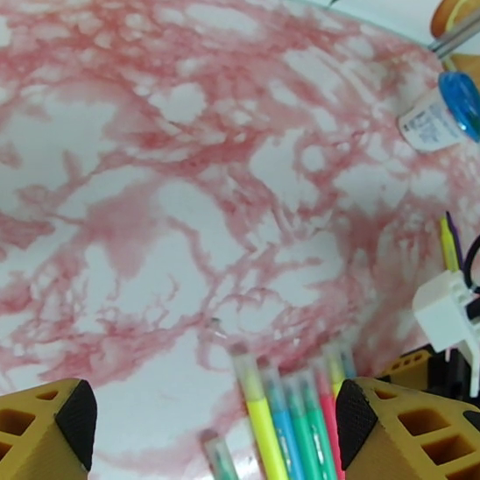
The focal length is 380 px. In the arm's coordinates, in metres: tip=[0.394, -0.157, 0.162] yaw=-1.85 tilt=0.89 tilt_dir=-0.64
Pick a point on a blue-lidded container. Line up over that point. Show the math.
Blue-lidded container: at (443, 114)
Going straight down, the gripper lands at: (123, 365)
Offset right in the picture ≈ 0.324 m
Offset up in the picture ≈ 0.251 m
Picture right, in the arm's axes = (cos(yaw), sin(yaw)) = (cos(-1.85), sin(-1.85)) = (-0.276, -0.961)
Picture up, in the arm's axes = (-sin(yaw), cos(yaw)) = (0.961, -0.276)
Move = offset right × picture right + offset up × picture up = 0.324 × (-0.276, -0.961) + 0.251 × (0.961, -0.276) = (0.152, -0.381) m
New position = tip + move = (0.394, -0.157) + (0.152, -0.381) = (0.546, -0.538) m
Distance to move = √(0.152² + (-0.381)²) = 0.410 m
Lined up before the move (within 0.02 m)? 0.410 ≥ 0.02, so no
